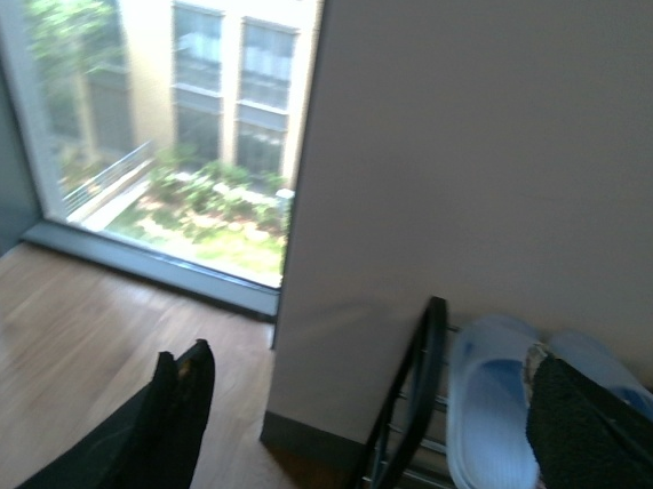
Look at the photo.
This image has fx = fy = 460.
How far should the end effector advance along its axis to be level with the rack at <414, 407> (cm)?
22.9 centimeters

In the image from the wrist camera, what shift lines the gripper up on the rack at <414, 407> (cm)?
Right: 7.8 centimeters, down: 27.0 centimeters

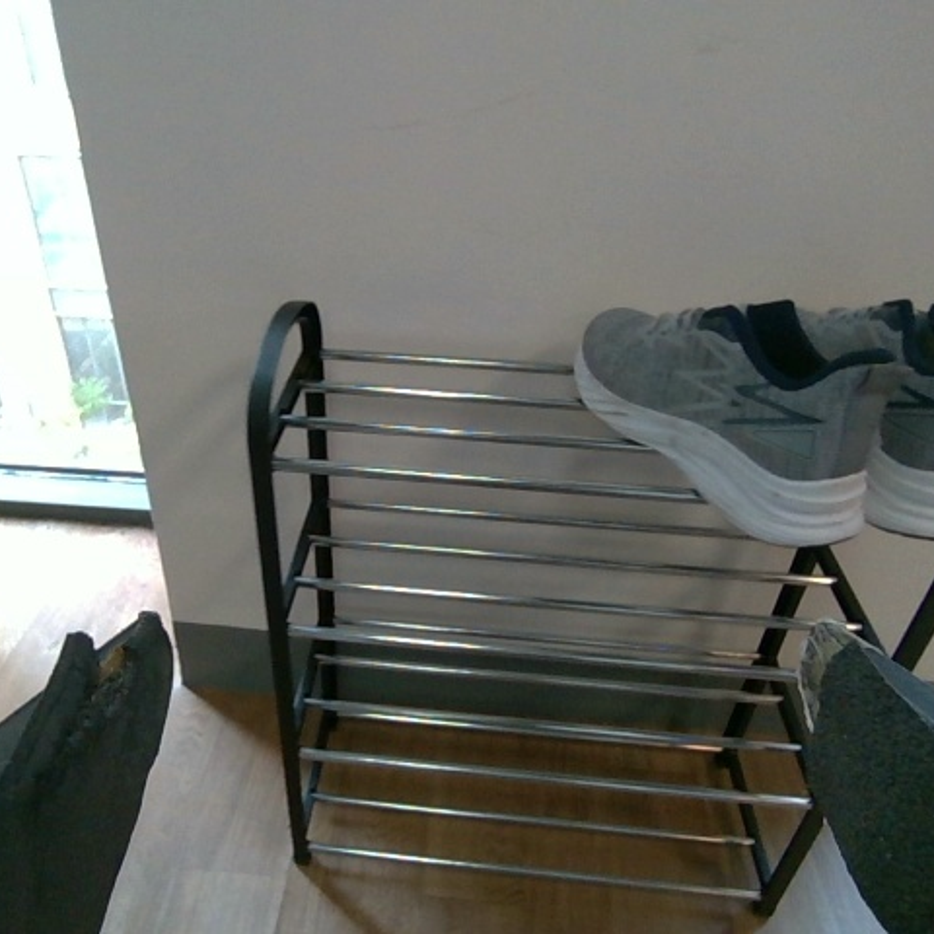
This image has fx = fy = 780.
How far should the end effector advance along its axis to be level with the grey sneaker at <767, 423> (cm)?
29.2 centimeters

